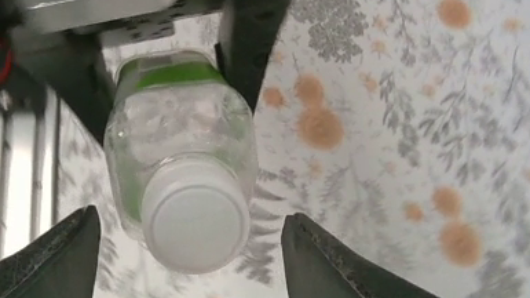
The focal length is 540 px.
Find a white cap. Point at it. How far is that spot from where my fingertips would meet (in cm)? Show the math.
Where the fingertips would meet: pixel (189, 223), depth ≈ 14.9 cm
White cap: pixel (194, 204), depth ≈ 15.8 cm
Forward = object depth − fingertip depth = 15.8 − 14.9 = 0.9 cm
Right of the fingertips ≈ 0.2 cm
Down from the fingertips ≈ -0.4 cm
Straight-line distance = √(forward² + right² + down²) = √(0.9² + 0.2² + (-0.4)²) = 1.0 cm
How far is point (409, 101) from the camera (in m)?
0.56
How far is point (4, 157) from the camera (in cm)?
50.0
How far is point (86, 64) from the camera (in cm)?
21.1
